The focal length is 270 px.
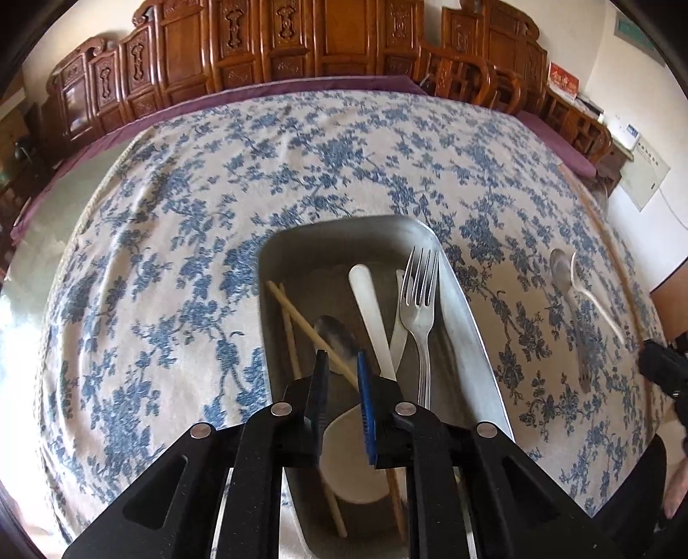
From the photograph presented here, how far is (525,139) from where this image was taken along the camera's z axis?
0.43m

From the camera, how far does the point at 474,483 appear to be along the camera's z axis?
5.2 centimetres

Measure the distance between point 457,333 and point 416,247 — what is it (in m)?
0.07

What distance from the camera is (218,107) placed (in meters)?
0.42

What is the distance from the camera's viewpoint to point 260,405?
16.4cm

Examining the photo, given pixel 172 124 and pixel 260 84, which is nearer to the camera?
pixel 172 124

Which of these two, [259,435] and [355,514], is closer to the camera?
[259,435]

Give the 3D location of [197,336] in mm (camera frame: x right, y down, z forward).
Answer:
(-116, 35, 186)

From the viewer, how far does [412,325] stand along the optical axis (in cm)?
17.1

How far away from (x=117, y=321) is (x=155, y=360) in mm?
70

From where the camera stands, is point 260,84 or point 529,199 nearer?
point 529,199

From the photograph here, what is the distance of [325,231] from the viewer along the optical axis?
18.2 centimetres

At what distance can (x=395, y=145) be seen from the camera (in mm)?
334

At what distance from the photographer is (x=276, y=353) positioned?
158mm

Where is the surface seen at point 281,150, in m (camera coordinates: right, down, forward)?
(-0.084, -0.193, 0.315)

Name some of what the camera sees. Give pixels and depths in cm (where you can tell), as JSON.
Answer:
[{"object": "metal fork", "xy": [419, 301], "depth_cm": 17.5}, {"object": "metal tray", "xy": [467, 309], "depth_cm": 14.7}, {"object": "metal spoon", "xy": [337, 338], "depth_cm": 17.0}, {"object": "dark brown chopstick", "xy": [393, 495], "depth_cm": 11.4}, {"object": "white plastic spoon", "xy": [370, 318]}]

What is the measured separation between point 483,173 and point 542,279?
178 mm

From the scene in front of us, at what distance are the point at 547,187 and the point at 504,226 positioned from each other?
20.5 centimetres
